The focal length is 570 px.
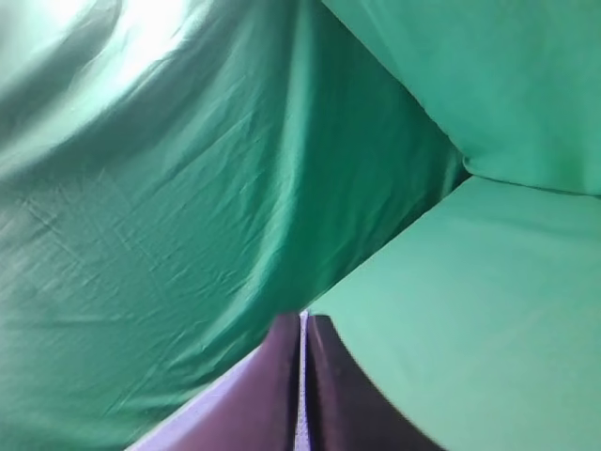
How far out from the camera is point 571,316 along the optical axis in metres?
0.47

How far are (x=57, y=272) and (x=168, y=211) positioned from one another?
191 mm

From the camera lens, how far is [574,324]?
46.4cm

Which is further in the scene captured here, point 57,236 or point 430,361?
point 57,236

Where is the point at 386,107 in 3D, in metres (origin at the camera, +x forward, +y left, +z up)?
(0.836, -0.141, 0.196)

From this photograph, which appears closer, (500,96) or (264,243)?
(500,96)

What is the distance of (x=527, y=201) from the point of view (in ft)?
2.32

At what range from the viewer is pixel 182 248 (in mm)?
868

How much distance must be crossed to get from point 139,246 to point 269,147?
247 millimetres

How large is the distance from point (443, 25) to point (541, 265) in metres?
0.25

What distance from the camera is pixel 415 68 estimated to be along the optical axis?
0.69 m

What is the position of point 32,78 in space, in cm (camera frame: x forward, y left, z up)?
(81.8, 36.6, 23.2)

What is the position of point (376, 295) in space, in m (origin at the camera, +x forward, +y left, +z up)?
(0.783, -0.118, -0.074)

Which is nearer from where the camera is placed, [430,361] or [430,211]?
[430,361]

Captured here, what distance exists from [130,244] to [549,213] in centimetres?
57.9

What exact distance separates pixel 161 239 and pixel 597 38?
0.64m

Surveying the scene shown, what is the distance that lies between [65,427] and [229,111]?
1.829 feet

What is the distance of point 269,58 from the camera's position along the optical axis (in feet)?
2.74

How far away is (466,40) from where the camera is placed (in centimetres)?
54.2

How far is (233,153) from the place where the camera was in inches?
33.72

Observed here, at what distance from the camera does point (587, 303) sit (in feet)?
1.56
